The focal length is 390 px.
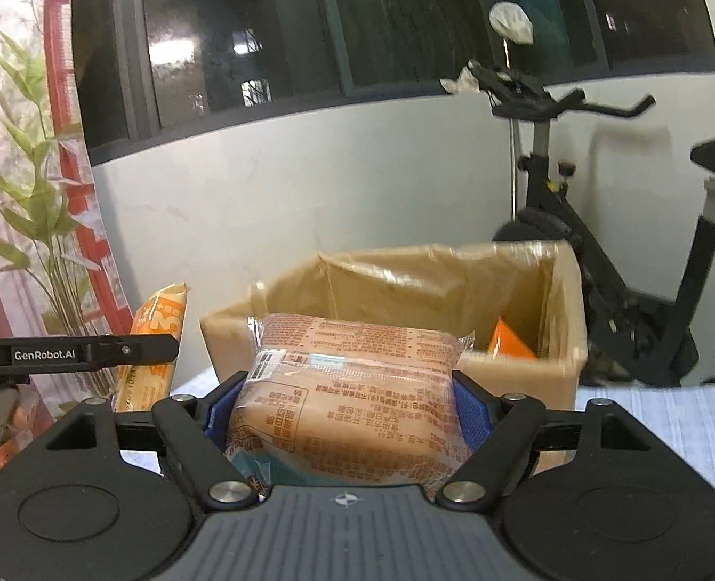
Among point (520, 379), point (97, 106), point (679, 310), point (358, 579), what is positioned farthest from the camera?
point (97, 106)

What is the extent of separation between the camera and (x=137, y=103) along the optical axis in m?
1.107

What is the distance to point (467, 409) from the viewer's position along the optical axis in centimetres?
10.5

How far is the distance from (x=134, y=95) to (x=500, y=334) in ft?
4.483

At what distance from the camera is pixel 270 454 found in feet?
0.339

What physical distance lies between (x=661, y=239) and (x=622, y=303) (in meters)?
0.414

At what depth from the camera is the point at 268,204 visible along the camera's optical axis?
3.917 feet

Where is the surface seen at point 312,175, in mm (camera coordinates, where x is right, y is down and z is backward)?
(-140, -365, -1218)

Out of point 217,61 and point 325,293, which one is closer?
point 325,293

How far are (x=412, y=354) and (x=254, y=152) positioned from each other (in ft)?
3.806

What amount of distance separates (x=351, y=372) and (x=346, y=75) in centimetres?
142.7

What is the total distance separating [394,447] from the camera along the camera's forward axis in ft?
0.329

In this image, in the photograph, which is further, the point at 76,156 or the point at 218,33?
the point at 218,33

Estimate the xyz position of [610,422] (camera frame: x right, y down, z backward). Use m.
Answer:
(0.058, 0.031, -0.075)

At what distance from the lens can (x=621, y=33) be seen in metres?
0.886

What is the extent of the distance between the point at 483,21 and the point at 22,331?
6.557 ft

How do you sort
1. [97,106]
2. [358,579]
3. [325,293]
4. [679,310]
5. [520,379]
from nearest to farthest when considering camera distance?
[358,579] → [520,379] → [325,293] → [679,310] → [97,106]

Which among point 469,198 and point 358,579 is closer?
point 358,579

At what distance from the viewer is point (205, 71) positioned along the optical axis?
3.832ft

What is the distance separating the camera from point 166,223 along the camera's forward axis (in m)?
1.105

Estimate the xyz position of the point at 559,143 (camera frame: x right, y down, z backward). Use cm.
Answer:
(73.3, -52.5, -123.7)

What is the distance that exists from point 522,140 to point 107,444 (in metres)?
1.657

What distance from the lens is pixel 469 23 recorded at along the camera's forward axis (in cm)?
142.0
